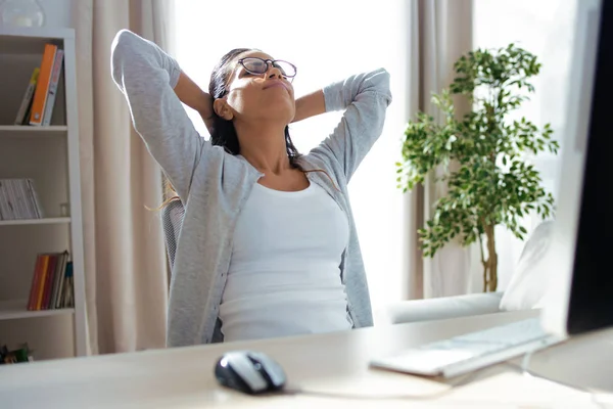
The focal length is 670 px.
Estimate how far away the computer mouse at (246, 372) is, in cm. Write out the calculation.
Opposite edges: (214, 368), (286, 379)
Physical span: about 7.9 cm
Apparent span = sqrt((286 - 214)^2 + (379 - 368)^2) = 73 px
Distance from the camera = focal length * physical span / apparent span = 670 * 7.9 / 73 = 72.5 cm
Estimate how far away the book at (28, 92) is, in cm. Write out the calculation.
Opposite edges: (37, 67), (18, 125)
Physical span: about 23.4 cm
Apparent span = sqrt((37 - 18)^2 + (125 - 67)^2) = 61 px
Distance from the camera = focal length * physical span / apparent span = 670 * 23.4 / 61 = 257.0 cm
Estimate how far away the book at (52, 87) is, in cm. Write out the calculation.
Opposite edges: (61, 48), (45, 126)
Physical span: about 30.4 cm
Apparent span = sqrt((61 - 45)^2 + (126 - 48)^2) = 80 px
Distance from the camera = focal length * physical span / apparent span = 670 * 30.4 / 80 = 254.6 cm
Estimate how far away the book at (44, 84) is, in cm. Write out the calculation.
Opposite edges: (50, 43), (34, 125)
Physical span: about 31.7 cm
Apparent span = sqrt((50 - 34)^2 + (125 - 43)^2) = 84 px
Distance from the camera = focal length * physical span / apparent span = 670 * 31.7 / 84 = 252.8 cm
